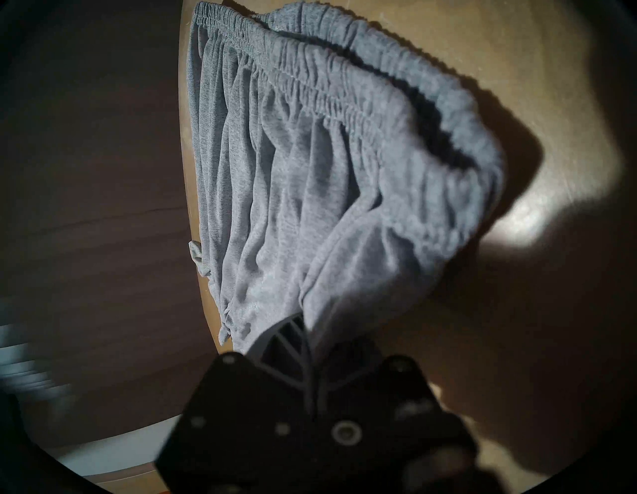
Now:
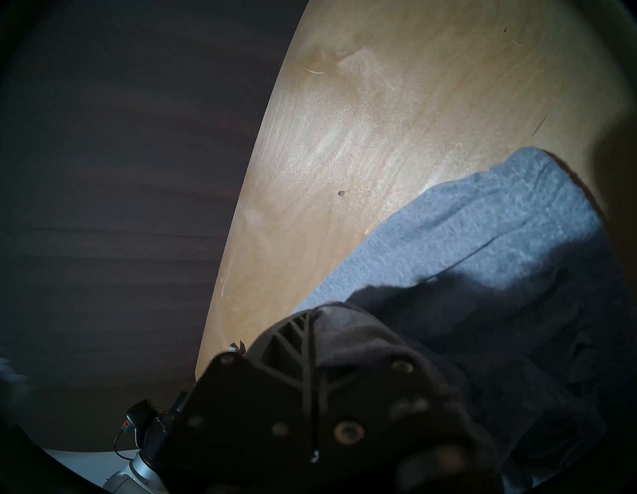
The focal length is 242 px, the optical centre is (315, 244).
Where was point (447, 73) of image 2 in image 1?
out of view
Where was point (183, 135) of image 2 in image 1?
[149, 115]
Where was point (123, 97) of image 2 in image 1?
[94, 98]
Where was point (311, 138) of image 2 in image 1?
hidden
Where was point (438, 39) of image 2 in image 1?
out of view
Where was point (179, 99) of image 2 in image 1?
[139, 87]
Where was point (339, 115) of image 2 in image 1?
hidden
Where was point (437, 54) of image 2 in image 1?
out of view
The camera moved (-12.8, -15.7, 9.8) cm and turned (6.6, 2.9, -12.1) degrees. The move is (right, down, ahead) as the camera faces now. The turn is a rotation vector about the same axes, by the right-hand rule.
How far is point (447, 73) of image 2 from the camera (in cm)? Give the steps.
Same point in image 1: out of view, so can't triangulate
Estimated depth: about 10.6 cm
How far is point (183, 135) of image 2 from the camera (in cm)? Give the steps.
Same point in image 1: (149, 115)
Lens distortion: too large to triangulate
Estimated depth: about 72.3 cm
